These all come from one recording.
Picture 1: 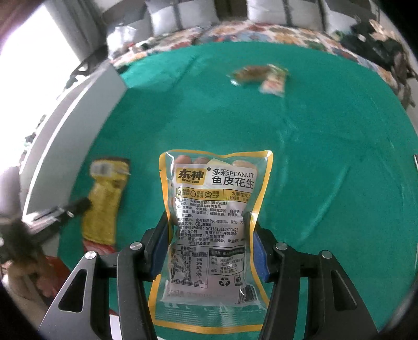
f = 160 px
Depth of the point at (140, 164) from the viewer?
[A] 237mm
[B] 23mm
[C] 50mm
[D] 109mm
A
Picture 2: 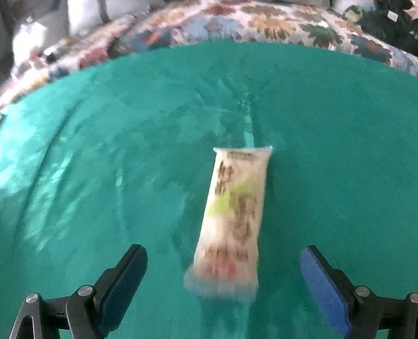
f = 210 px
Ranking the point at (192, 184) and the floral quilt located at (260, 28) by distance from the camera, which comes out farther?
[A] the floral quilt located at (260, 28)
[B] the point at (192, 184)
A
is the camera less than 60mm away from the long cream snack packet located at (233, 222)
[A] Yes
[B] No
B
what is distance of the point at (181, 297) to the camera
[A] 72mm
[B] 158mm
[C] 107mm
C
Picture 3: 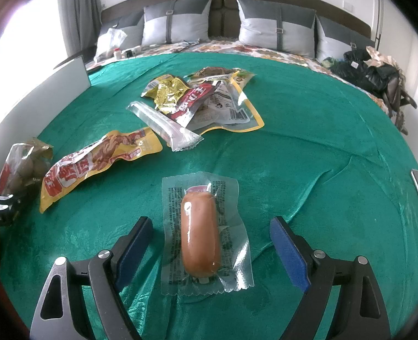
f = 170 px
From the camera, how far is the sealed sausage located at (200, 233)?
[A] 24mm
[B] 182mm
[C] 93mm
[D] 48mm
C
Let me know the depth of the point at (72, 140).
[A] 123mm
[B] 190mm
B
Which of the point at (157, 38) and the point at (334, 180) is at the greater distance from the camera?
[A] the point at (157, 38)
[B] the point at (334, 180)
A
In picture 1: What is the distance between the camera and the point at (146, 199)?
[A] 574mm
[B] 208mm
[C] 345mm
B
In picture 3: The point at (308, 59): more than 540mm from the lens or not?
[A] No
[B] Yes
B
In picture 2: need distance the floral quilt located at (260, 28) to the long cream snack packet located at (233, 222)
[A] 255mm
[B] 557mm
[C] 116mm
B
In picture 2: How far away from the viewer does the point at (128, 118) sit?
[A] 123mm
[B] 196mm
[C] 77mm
B
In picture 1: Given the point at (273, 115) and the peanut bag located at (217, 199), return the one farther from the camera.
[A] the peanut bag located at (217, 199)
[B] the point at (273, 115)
B
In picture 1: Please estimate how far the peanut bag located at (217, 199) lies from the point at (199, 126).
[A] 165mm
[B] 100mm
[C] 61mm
A
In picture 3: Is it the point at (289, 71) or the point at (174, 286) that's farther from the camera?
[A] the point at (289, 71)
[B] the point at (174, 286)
A
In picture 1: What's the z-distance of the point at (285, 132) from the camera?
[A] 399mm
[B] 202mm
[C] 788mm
B
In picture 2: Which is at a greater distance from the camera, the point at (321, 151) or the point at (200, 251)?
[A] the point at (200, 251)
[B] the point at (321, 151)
B
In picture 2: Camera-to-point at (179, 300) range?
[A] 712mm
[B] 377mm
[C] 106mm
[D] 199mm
C
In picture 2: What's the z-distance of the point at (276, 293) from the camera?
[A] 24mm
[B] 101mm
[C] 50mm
B
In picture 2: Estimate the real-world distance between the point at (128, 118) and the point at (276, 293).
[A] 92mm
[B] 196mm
B
